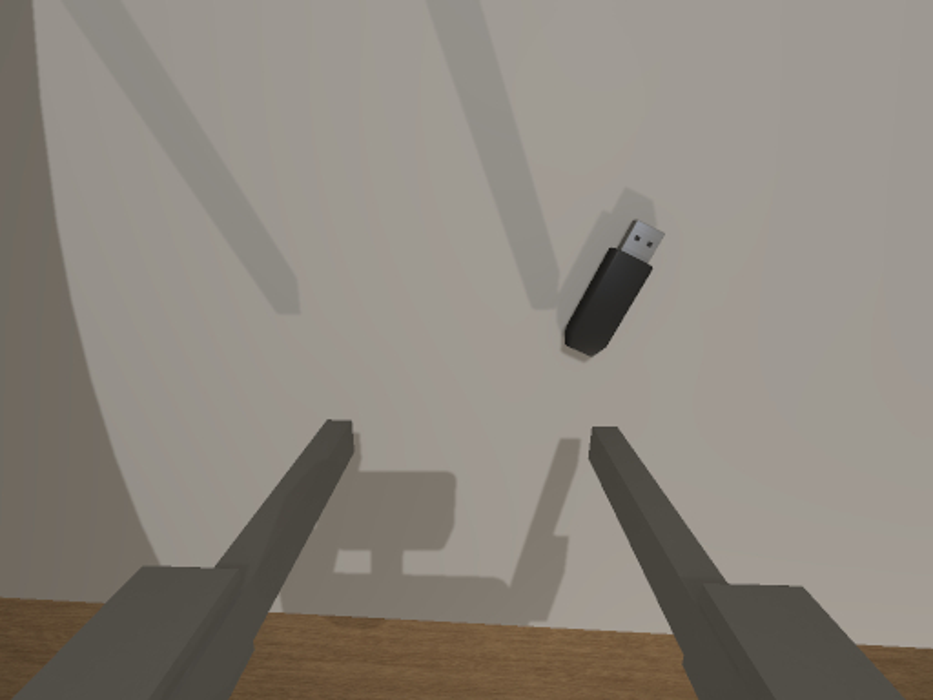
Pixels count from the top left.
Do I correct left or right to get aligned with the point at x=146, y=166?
left

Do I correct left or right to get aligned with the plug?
right

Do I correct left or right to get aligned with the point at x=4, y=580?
left

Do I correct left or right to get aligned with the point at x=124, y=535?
left

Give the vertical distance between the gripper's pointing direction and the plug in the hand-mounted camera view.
5.3cm up

